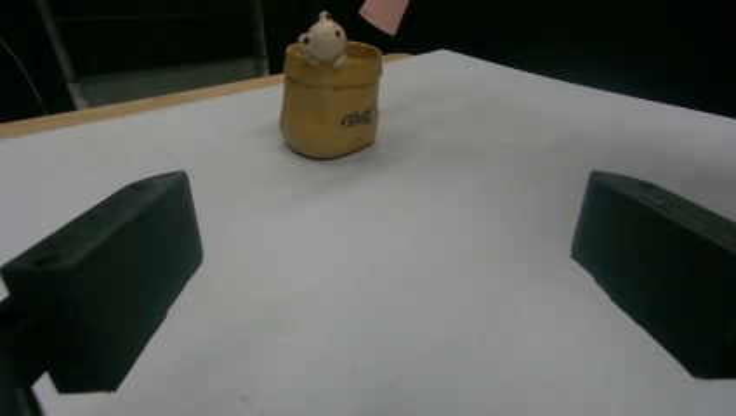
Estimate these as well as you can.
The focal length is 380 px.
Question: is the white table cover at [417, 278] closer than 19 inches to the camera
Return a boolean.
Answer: true

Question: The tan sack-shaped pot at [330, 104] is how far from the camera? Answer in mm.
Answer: 277 millimeters

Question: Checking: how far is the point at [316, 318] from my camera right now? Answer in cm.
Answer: 17.4 centimeters

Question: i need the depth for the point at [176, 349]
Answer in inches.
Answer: 6.1 inches

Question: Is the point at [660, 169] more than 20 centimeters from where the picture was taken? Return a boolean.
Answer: true

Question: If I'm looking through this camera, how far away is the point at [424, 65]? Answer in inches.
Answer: 23.1 inches

